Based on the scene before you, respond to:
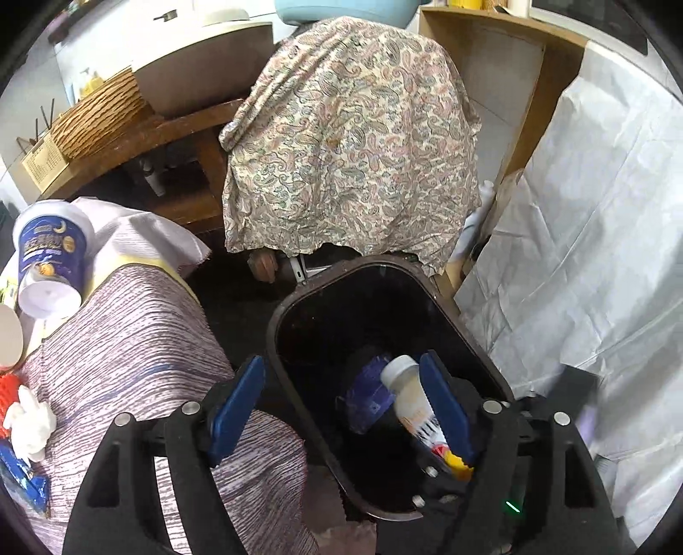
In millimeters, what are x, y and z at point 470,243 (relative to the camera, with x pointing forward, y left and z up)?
(741, -396, 132)

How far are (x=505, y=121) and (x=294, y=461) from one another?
87.4 centimetres

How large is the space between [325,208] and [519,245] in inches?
15.74

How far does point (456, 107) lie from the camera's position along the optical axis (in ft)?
1.25

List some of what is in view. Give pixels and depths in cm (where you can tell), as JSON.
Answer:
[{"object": "paisley cloth", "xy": [350, 141], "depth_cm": 42.0}, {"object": "purple wrapper", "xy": [370, 394], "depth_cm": 42.2}, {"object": "white-capped drink bottle", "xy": [406, 384], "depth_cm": 21.3}, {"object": "blue wrapper", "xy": [23, 482]}, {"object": "blue tub", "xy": [49, 255]}, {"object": "black trash bin", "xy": [284, 308], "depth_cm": 30.1}]

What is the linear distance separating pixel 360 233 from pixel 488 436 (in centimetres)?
56.2

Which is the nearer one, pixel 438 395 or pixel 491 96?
pixel 438 395

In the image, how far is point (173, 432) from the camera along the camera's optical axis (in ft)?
0.19

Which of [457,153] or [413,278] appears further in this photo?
[457,153]

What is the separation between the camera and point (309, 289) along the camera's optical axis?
1.031 feet

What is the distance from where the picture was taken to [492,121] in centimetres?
59.1

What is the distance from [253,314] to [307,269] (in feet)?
0.70

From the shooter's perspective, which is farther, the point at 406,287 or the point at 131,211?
the point at 406,287

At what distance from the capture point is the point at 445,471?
0.15m

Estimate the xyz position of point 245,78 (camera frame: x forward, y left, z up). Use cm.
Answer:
(29.7, 15.5, 33.1)

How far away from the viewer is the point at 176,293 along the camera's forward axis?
159 mm

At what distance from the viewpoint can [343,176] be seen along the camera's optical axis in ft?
1.59

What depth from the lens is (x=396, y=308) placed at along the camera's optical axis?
390 millimetres
